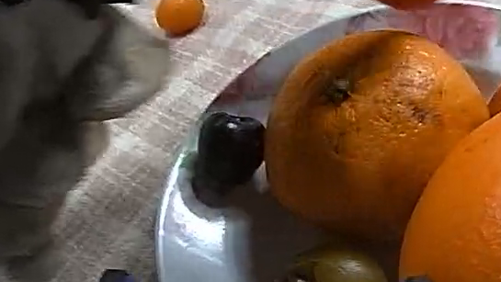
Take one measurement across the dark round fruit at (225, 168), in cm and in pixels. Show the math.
Real size ≈ 3.2 cm
Opposite edges: (220, 198), (236, 116)
Size in the image = √((236 - 220)² + (198 - 116)²) = 84 px
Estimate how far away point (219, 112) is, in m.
0.21
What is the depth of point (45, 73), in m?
0.13
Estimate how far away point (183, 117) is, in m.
0.28
